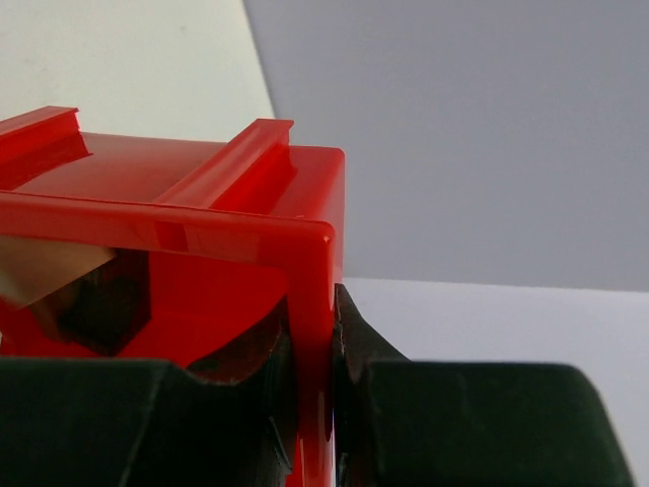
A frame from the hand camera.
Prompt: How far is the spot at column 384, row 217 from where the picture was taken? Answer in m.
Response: 0.710 metres.

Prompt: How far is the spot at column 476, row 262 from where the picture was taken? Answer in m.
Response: 0.755 metres.

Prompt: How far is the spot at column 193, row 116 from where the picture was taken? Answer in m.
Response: 0.403 metres.

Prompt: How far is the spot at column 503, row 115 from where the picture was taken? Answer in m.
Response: 0.533 metres.

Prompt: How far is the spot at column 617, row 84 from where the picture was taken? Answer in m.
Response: 0.475 metres.

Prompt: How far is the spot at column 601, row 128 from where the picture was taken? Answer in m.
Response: 0.518 metres.

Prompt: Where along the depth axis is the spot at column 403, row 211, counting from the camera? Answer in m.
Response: 0.692 metres.

